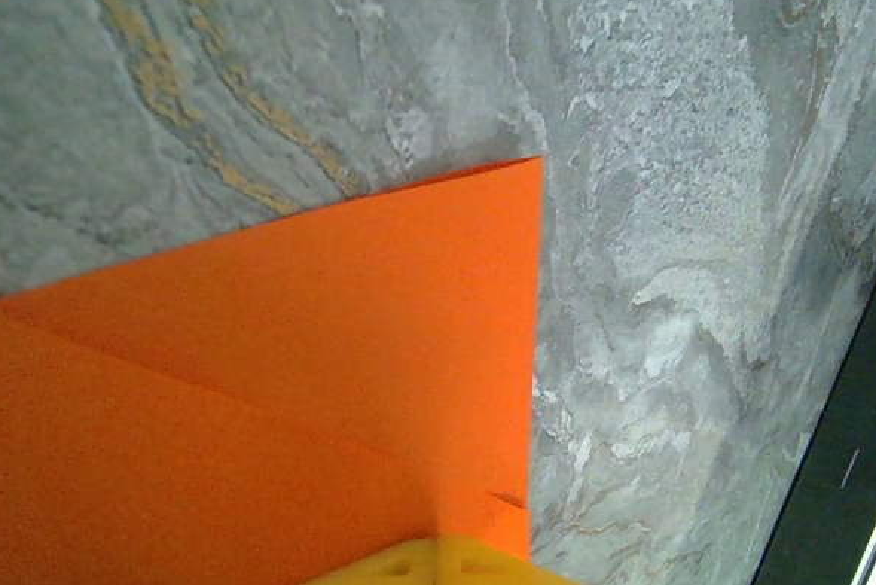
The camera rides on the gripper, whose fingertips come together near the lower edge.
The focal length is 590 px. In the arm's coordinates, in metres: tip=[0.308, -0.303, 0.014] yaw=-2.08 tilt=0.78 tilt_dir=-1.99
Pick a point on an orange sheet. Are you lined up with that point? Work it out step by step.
Orange sheet: pixel (194, 429)
Spot straight below the gripper: (424, 565)
Offset right in the picture: about -0.033 m
Offset up in the picture: about 0.039 m
Picture right, in the arm's axes = (cos(yaw), sin(yaw)) = (cos(-2.08), sin(-2.08)) = (-0.487, -0.873)
Picture up, in the arm's axes = (-sin(yaw), cos(yaw)) = (0.873, -0.487)
Move = offset right * picture right + offset up * picture up = -0.033 * (-0.487, -0.873) + 0.039 * (0.873, -0.487) = (0.050, 0.010) m
Goal = tip + move = (0.308, -0.303) + (0.050, 0.010) = (0.358, -0.293) m
Distance to move = sqrt(0.050^2 + 0.010^2) = 0.051 m
Lined up (within 0.02 m)? 0.051 >= 0.02, so no
